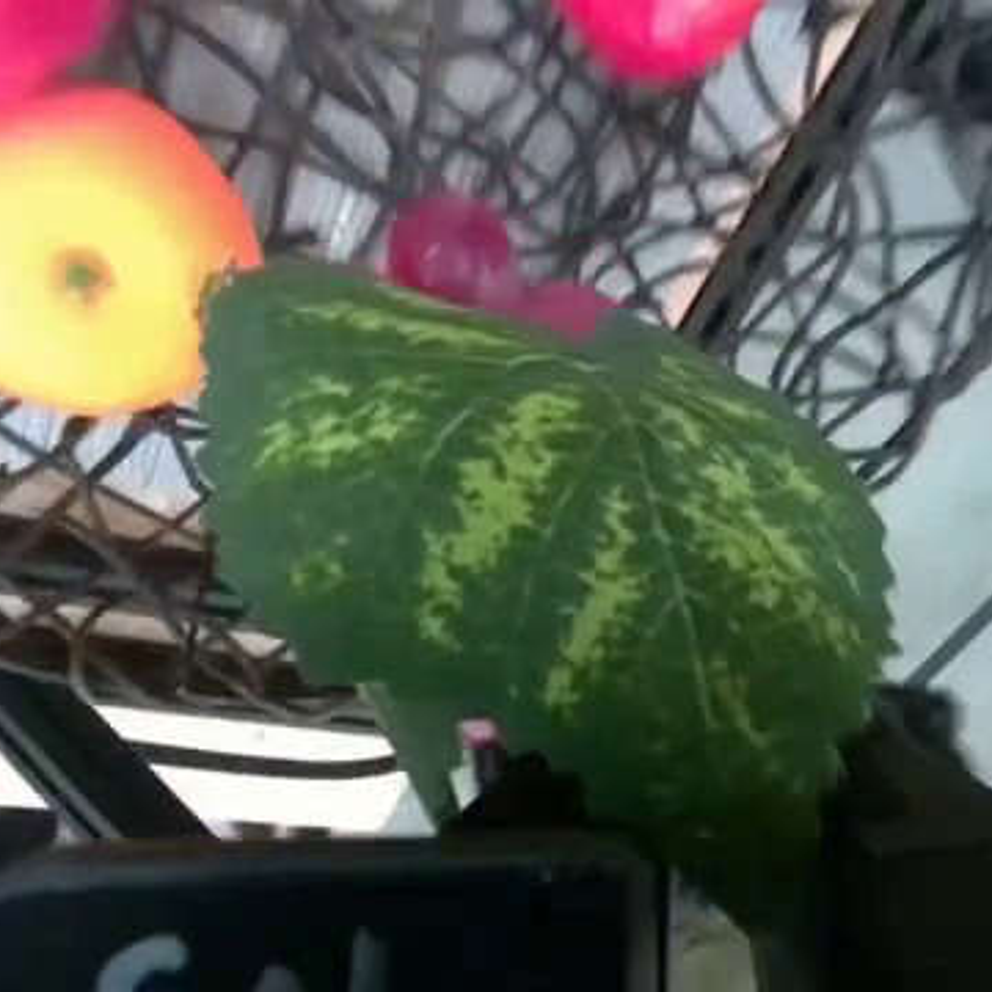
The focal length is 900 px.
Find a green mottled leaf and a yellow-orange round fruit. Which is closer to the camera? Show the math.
Green mottled leaf: pixel (555, 535), depth ~ 7.4 cm
Yellow-orange round fruit: pixel (59, 249), depth ~ 19.6 cm
Compare the depths: 7.4 < 19.6
Closer: green mottled leaf
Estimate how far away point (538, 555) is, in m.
0.07
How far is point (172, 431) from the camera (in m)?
0.28
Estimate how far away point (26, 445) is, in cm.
28.3
